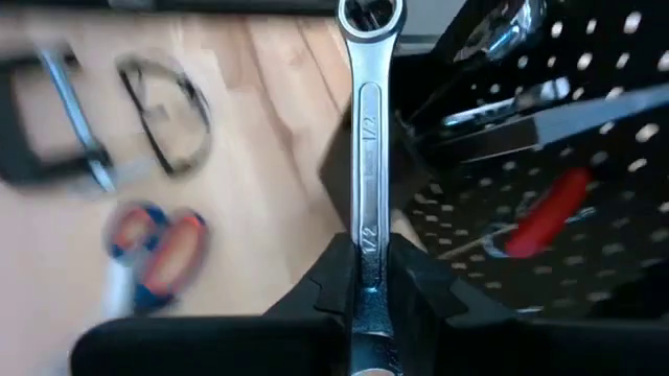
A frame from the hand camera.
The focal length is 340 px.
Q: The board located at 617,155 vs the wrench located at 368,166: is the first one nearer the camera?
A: Nope.
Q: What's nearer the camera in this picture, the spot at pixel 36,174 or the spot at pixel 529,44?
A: Closer: the spot at pixel 529,44
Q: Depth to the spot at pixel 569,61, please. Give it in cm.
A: Roughly 19.3 cm.
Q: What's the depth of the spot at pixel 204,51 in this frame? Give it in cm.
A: Roughly 40.9 cm from the viewpoint.
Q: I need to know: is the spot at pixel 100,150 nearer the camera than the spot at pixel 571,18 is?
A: Nope.
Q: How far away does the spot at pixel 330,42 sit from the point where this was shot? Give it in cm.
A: The camera is 49.9 cm from the spot at pixel 330,42.
